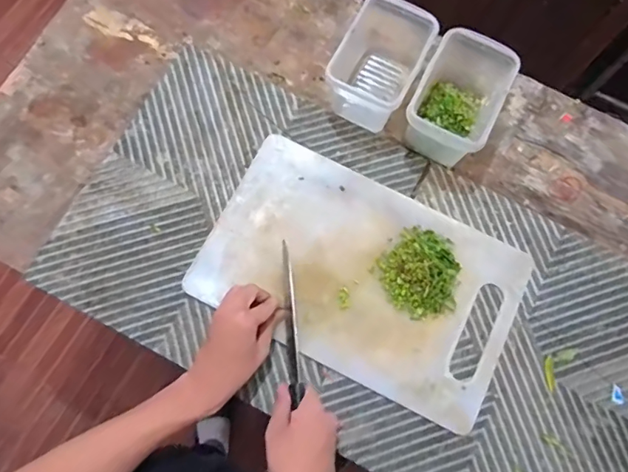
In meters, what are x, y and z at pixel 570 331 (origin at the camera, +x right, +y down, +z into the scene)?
(0.329, 0.123, 0.623)

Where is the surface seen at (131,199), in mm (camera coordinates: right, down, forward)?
(-245, -49, 651)

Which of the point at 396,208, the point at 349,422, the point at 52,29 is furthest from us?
the point at 52,29

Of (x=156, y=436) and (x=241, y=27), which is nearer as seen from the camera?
(x=156, y=436)

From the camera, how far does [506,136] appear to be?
0.701 meters

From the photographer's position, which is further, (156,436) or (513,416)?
(513,416)

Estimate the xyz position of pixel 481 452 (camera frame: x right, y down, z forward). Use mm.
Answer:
(202, 260, 584)

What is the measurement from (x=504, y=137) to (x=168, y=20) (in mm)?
531

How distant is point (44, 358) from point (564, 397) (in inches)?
57.07

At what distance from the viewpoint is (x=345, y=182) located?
0.660 m

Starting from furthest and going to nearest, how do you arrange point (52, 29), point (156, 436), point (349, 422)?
1. point (52, 29)
2. point (349, 422)
3. point (156, 436)

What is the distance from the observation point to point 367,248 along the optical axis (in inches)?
25.21

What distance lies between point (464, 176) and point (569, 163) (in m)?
0.159

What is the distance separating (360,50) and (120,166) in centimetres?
38.5

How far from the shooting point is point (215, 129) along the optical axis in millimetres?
681

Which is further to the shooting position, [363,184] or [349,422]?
[363,184]

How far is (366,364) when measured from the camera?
1.989ft

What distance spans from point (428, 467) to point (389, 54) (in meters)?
0.572

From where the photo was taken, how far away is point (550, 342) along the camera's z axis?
0.618 m

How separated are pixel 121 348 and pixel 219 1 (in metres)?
1.138

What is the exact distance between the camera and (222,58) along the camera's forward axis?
72.2 cm

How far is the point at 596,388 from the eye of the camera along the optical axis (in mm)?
606

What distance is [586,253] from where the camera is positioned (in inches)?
25.66
